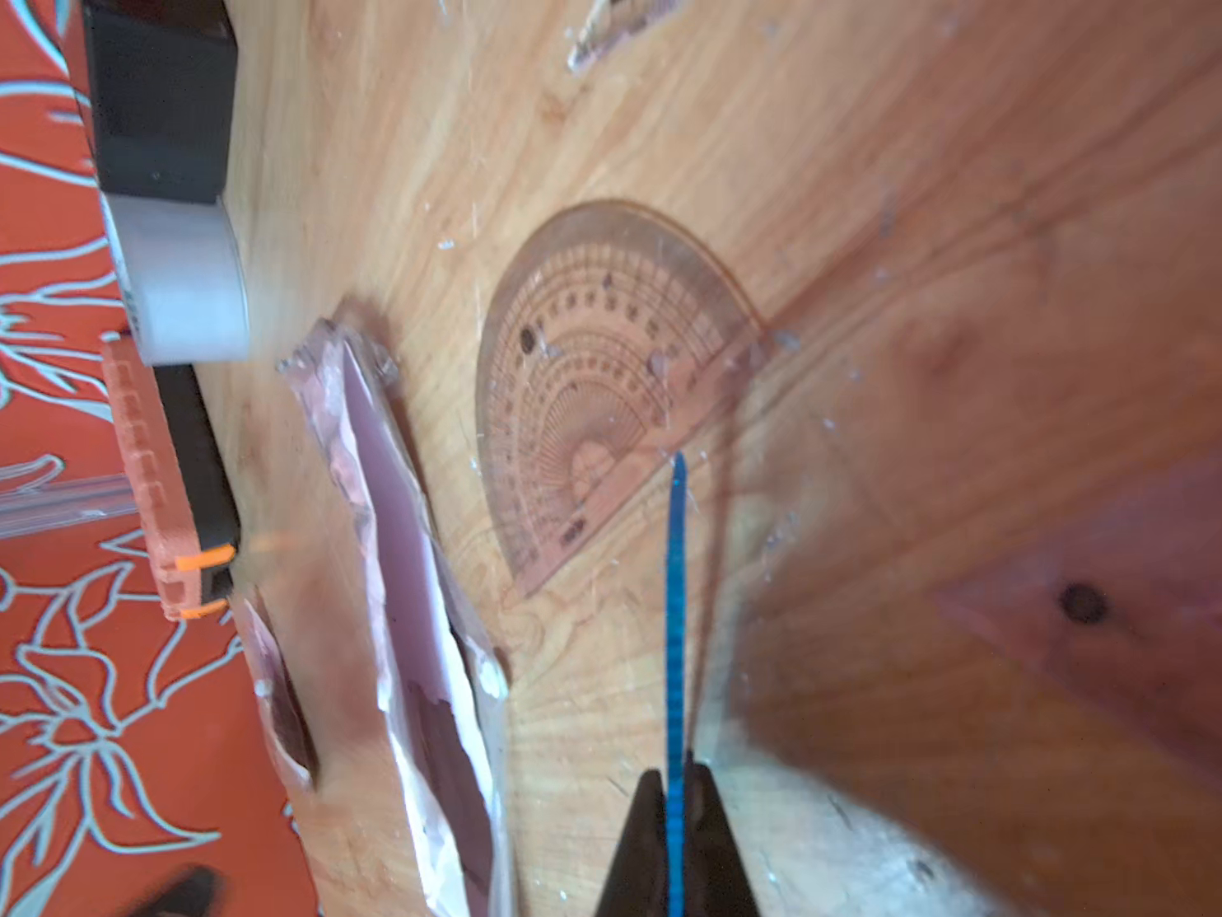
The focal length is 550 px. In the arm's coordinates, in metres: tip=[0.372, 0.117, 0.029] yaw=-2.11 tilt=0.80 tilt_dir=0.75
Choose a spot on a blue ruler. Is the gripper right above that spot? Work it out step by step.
Blue ruler: pixel (681, 471)
Where the gripper would land: (732, 755)
Offset right in the image ≈ -0.012 m
Offset up in the image ≈ 0.050 m
Image right, in the arm's axes = (cos(yaw), sin(yaw)) = (cos(-2.11), sin(-2.11)) = (-0.513, -0.858)
Image up, in the arm's axes = (-sin(yaw), cos(yaw)) = (0.858, -0.513)
Move = offset right × image right + offset up × image up = -0.012 × (-0.513, -0.858) + 0.050 × (0.858, -0.513) = (0.049, -0.015) m
Target = tip + move = (0.372, 0.117) + (0.049, -0.015) = (0.421, 0.102) m
Distance to move = √(0.049² + (-0.015)²) = 0.051 m
Lined up (within 0.02 m)? 0.051 ≥ 0.02, so no
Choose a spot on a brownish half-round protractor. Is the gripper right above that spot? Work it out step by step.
Brownish half-round protractor: pixel (621, 331)
Where the gripper would land: (732, 755)
Offset right in the image ≈ -0.028 m
Offset up in the image ≈ 0.073 m
Image right, in the arm's axes = (cos(yaw), sin(yaw)) = (cos(-2.11), sin(-2.11)) = (-0.513, -0.858)
Image up, in the arm's axes = (-sin(yaw), cos(yaw)) = (0.858, -0.513)
Move = offset right × image right + offset up × image up = -0.028 × (-0.513, -0.858) + 0.073 × (0.858, -0.513) = (0.077, -0.013) m
Target = tip + move = (0.372, 0.117) + (0.077, -0.013) = (0.449, 0.104) m
Distance to move = √(0.077² + (-0.013)²) = 0.078 m
Lined up (within 0.02 m)? 0.078 ≥ 0.02, so no
